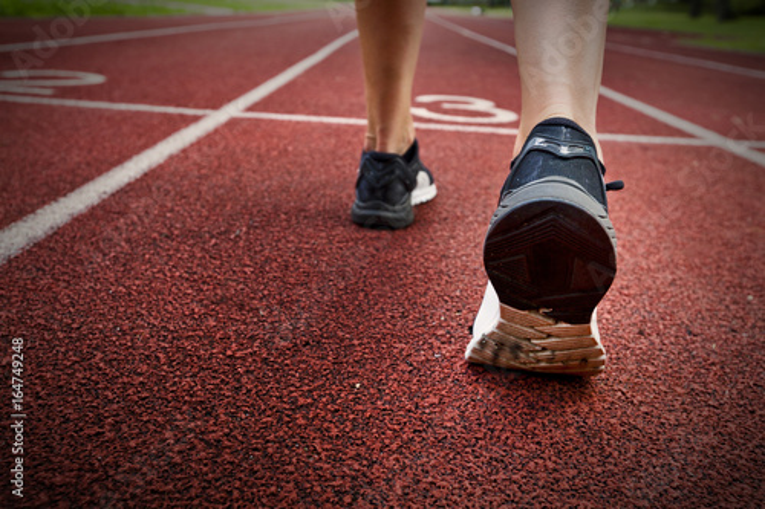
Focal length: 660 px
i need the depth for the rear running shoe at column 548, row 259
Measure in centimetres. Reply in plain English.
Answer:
Relative to the camera, the rear running shoe at column 548, row 259 sits at a depth of 46.1cm.
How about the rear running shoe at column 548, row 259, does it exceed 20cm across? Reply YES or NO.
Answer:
NO
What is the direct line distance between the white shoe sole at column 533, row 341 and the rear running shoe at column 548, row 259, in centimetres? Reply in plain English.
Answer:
The vector from the white shoe sole at column 533, row 341 to the rear running shoe at column 548, row 259 has a length of 7.9cm.
